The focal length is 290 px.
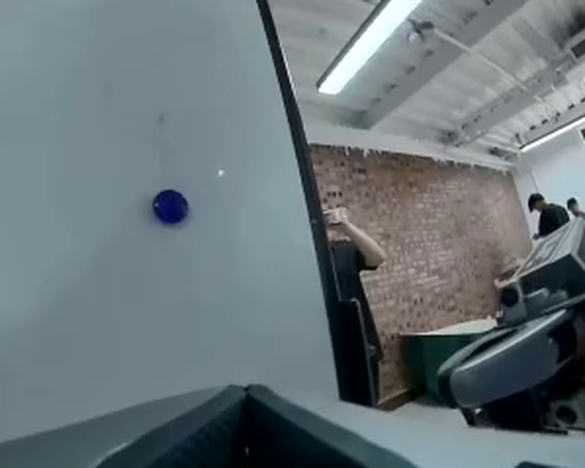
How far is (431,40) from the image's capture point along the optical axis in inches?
97.14

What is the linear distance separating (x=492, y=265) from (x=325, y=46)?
406.3 cm

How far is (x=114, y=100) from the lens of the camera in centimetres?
25.2

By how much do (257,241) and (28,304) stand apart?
0.215 meters

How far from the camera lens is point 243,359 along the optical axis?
0.841ft

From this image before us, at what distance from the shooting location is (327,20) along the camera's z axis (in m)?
2.068

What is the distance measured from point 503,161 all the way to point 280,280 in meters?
6.626

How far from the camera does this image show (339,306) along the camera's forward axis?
1.076ft

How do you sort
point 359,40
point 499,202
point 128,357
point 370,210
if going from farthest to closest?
point 499,202 > point 370,210 > point 359,40 > point 128,357

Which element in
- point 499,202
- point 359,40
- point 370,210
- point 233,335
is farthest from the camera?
point 499,202

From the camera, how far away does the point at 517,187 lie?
557.8 centimetres

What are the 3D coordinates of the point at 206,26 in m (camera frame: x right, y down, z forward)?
(-0.111, -0.292, 0.350)

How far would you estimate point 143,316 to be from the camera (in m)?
0.219

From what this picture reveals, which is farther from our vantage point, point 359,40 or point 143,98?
point 359,40

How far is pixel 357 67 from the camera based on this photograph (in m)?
2.026

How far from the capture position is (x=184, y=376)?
8.76 inches

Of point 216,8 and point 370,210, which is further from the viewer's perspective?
point 370,210

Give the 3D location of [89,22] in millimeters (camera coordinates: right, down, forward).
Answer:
(-233, -258, 255)

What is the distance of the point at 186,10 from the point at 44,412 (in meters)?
0.495

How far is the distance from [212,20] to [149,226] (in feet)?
1.068

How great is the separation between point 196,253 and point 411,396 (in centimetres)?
343.1

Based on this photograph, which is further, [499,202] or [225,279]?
[499,202]

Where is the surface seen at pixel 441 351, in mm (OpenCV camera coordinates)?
(1484, 1137, 2716)
